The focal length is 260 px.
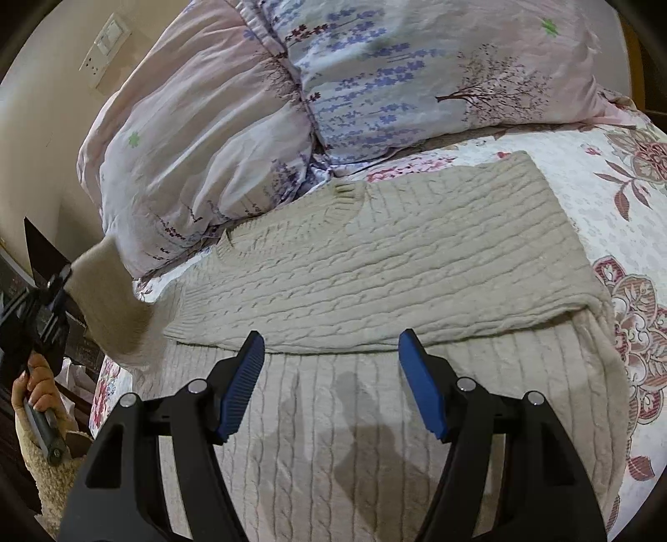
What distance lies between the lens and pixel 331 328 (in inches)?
6.89

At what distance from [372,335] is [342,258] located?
75 millimetres

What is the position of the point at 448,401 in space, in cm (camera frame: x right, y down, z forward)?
(3.7, 4.2, 6.9)

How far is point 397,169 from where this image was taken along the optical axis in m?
0.25

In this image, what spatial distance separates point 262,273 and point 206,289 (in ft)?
0.31

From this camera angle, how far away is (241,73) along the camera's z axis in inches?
8.54

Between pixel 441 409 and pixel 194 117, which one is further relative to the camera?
pixel 194 117

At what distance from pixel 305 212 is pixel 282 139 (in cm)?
9.4

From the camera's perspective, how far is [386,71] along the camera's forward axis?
194 mm

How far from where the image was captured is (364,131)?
0.819 feet

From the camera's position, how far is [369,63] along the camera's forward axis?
0.626 feet

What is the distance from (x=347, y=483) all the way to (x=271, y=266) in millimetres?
201

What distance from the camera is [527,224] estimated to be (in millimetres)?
131

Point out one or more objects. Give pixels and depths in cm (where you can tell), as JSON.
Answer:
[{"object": "floral bedspread", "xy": [617, 196]}, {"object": "sweater", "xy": [375, 266], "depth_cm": 18.8}]

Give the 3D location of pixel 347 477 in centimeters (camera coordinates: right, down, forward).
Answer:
(0.8, 11.4, 10.8)

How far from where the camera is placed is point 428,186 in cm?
20.7

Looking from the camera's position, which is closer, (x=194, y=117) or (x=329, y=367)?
(x=329, y=367)

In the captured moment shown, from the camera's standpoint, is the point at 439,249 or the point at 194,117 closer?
the point at 439,249
